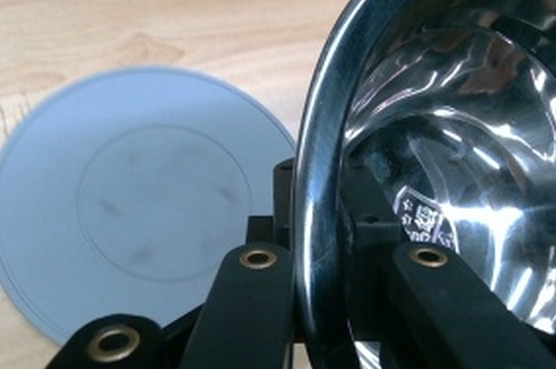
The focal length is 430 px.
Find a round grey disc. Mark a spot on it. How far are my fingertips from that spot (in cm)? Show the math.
Where the fingertips would meet: pixel (311, 189), depth ≈ 10.8 cm
Round grey disc: pixel (132, 177), depth ≈ 21.4 cm
Ahead = object depth - fingertip depth = 21.4 - 10.8 = 10.6 cm
Right of the fingertips ≈ -8.5 cm
Down from the fingertips ≈ -1.1 cm
Distance = sqrt(ahead^2 + right^2 + down^2) = sqrt(10.6^2 + (-8.5)^2 + (-1.1)^2) = 13.6 cm
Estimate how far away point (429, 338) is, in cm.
6.3
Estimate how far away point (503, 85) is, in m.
0.156
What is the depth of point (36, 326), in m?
0.181
